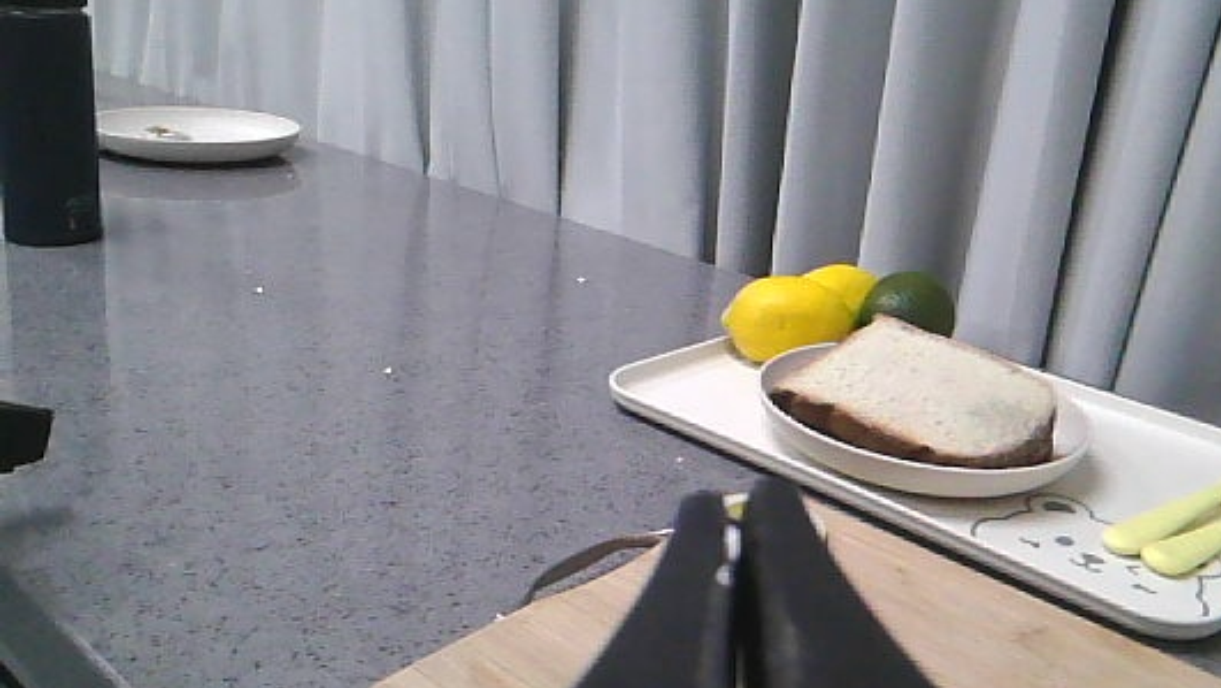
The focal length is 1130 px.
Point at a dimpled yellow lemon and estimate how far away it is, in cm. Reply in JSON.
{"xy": [778, 314], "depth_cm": 75.6}
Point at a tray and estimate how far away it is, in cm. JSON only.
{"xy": [1153, 456], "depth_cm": 69.1}
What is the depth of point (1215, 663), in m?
0.49
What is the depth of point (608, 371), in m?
0.75
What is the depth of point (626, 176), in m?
1.11
